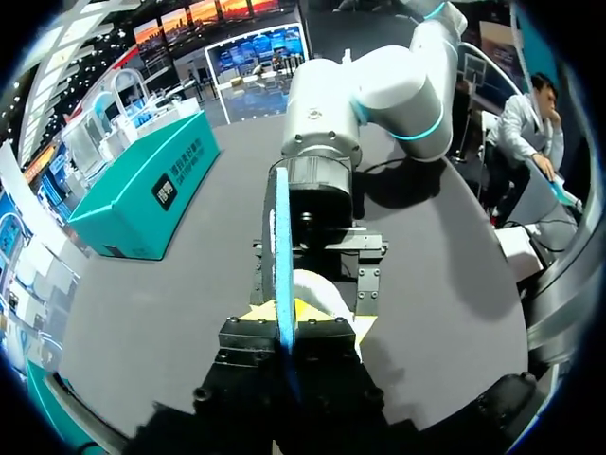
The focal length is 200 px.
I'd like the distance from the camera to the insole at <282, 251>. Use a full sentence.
The camera is separated from the insole at <282, 251> by 0.10 m.
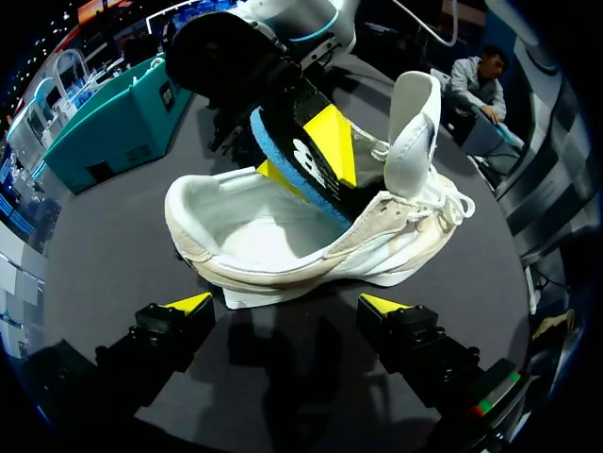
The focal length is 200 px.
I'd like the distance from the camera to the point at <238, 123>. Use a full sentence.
The camera is separated from the point at <238, 123> by 0.13 m.
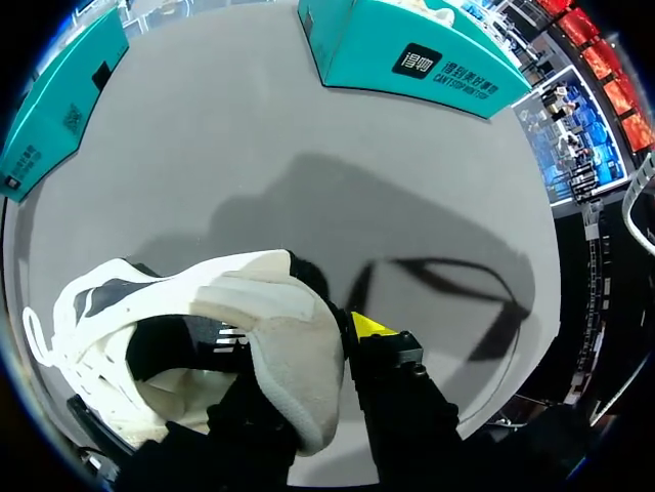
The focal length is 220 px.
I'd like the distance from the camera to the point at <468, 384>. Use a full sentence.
The camera is separated from the point at <468, 384> by 0.22 m.
